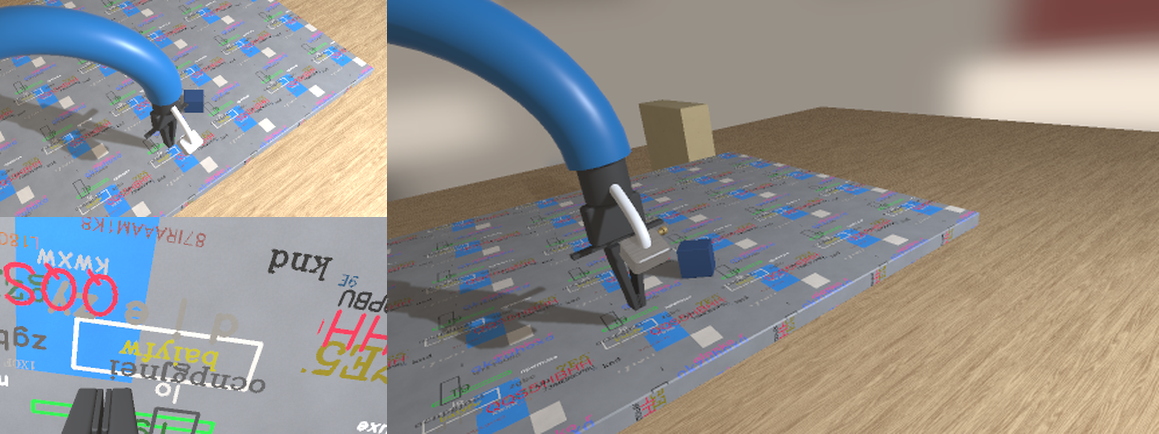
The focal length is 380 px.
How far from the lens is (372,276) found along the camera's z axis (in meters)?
0.154

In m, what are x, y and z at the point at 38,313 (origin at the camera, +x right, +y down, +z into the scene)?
(-0.061, -0.005, 0.142)

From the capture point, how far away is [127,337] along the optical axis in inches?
5.96

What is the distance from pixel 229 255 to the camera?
0.471 feet

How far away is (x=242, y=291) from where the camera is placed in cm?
15.0

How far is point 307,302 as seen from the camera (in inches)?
6.11

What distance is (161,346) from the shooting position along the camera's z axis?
6.10 inches

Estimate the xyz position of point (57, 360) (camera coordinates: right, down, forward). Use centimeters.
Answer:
(-5.7, 1.4, 15.1)

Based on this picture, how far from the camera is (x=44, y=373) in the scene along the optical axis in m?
0.153

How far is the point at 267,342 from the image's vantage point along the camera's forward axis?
0.161m

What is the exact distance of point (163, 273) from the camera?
0.143 m
